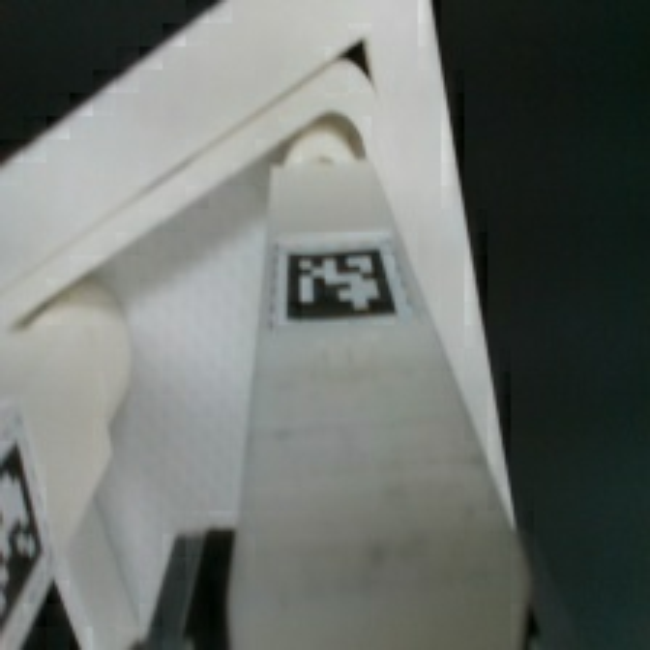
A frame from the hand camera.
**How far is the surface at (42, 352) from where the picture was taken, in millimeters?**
146 mm

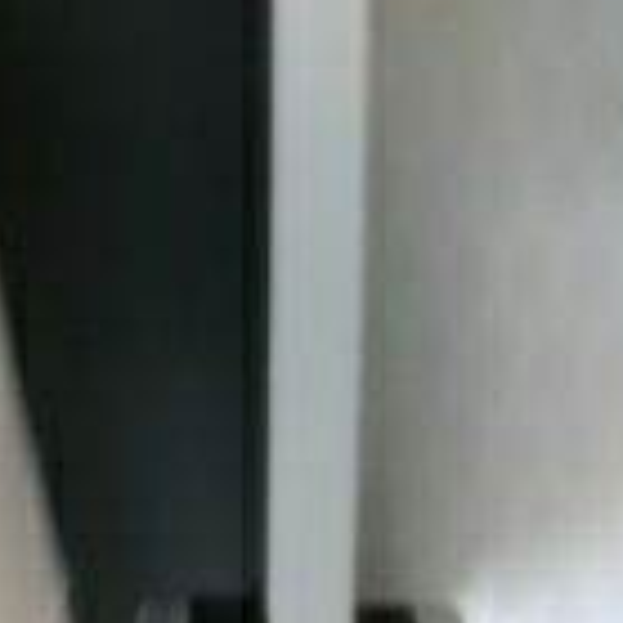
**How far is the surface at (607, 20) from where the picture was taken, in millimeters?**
76 mm

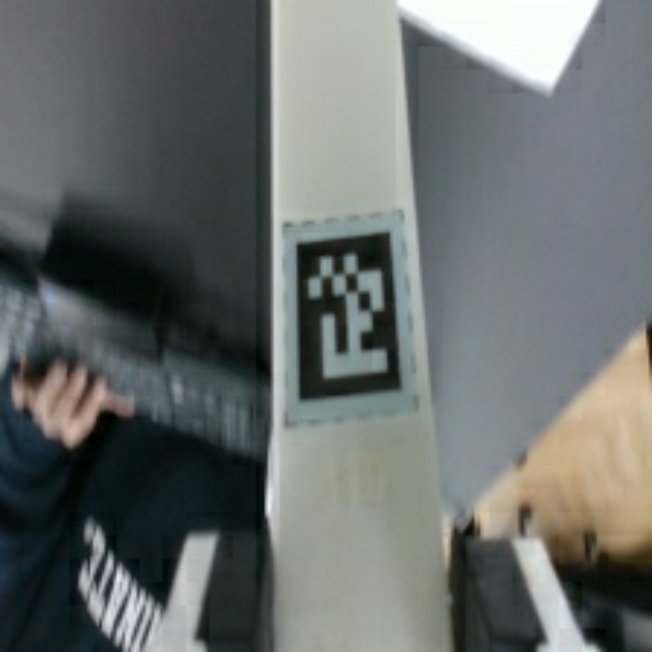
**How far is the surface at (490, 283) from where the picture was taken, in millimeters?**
386 mm

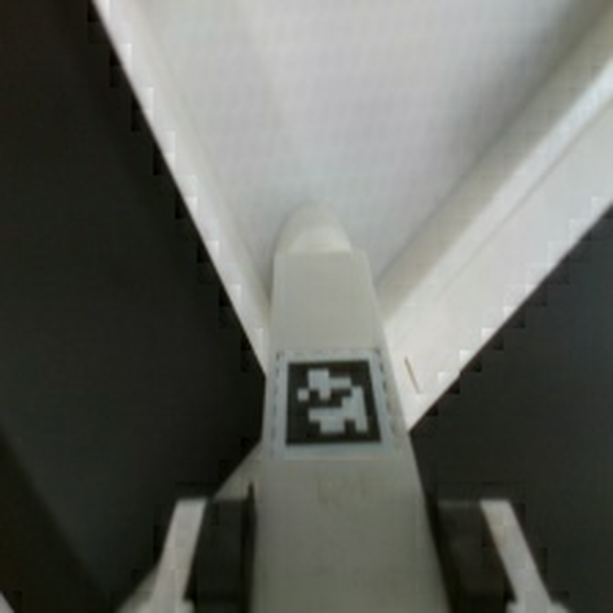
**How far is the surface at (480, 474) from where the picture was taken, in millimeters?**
212 mm

